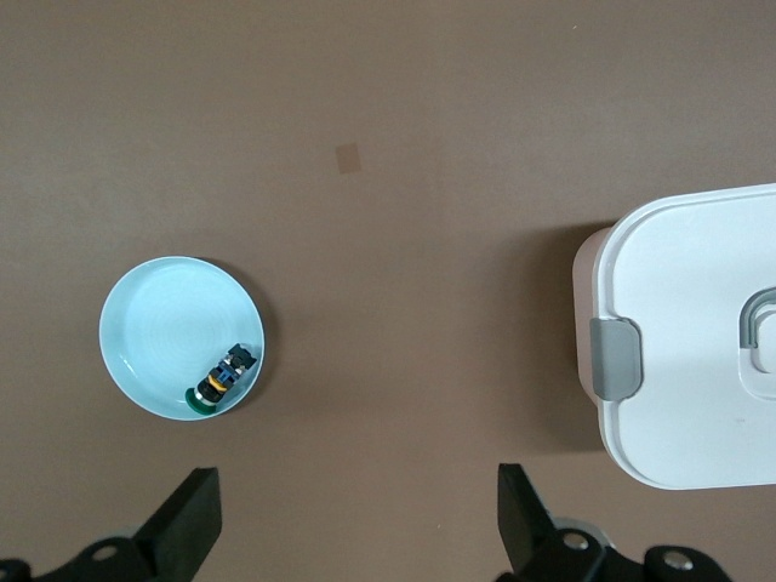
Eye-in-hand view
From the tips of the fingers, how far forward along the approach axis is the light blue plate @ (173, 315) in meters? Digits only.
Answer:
0.369
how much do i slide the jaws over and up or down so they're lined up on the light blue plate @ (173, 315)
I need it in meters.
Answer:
0.238 to the left, 0.008 up
